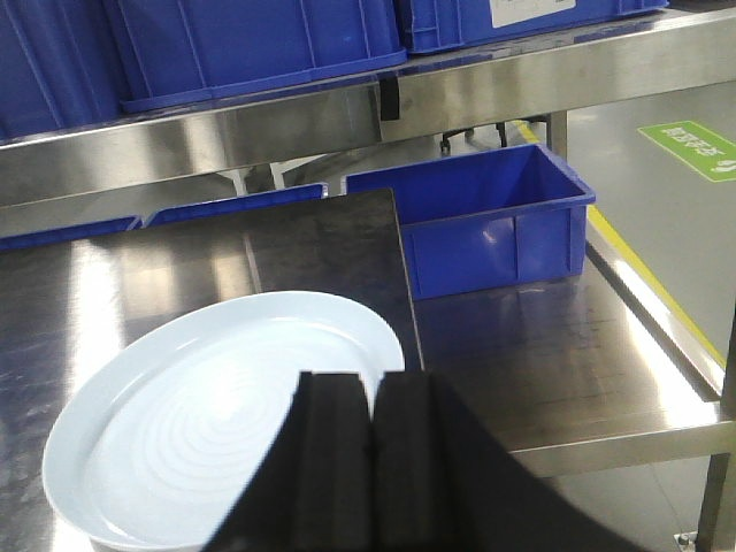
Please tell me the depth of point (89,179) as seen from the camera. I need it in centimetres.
56.9
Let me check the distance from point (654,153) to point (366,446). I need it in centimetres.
258.6
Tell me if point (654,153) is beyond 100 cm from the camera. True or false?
True.
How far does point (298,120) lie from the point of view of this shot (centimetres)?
55.6
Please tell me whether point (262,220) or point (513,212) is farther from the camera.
point (513,212)
